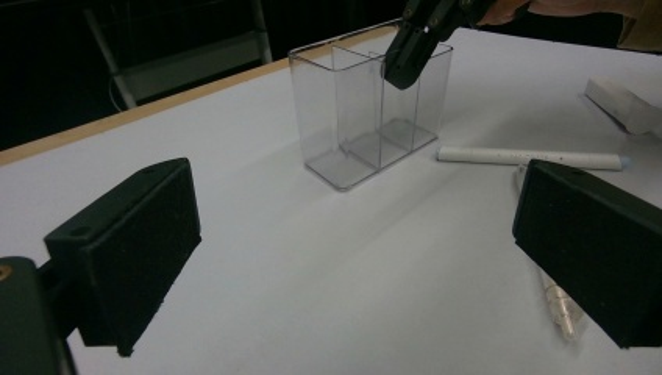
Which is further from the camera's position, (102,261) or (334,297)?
(334,297)

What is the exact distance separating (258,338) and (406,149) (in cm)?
19.9

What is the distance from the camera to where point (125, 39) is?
5.229 ft

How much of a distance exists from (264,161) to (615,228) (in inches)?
11.49

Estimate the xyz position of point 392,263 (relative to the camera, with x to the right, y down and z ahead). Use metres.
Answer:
(0.040, 0.049, 0.220)

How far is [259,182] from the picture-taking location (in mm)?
303

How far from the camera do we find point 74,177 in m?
0.337

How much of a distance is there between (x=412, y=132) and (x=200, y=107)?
0.292 metres

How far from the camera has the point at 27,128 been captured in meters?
1.552

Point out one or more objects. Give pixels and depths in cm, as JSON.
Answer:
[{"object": "container", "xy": [367, 110], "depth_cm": 24.8}, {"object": "pale block", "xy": [623, 107], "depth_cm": 31.1}]

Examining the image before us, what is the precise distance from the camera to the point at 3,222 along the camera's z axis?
0.950ft

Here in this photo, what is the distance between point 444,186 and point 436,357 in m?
0.141

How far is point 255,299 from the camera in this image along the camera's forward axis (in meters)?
0.208

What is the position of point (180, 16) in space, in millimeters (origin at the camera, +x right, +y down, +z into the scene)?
(-811, -921, 1810)

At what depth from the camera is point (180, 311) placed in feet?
0.675

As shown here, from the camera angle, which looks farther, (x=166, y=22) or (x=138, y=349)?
(x=166, y=22)

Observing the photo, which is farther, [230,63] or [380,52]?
[230,63]

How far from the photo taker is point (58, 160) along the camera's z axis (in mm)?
368
